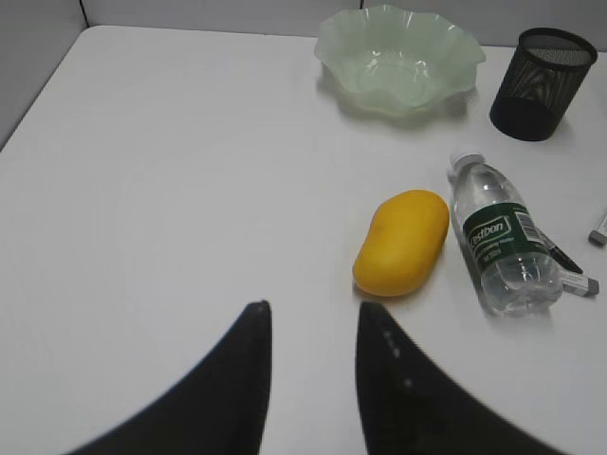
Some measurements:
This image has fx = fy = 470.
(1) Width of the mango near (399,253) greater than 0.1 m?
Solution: no
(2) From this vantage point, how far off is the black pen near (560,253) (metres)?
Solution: 0.439 m
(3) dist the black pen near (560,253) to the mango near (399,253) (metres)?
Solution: 0.172 m
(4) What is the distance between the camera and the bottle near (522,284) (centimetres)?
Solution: 36.6 cm
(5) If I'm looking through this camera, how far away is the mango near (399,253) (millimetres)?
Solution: 378 mm
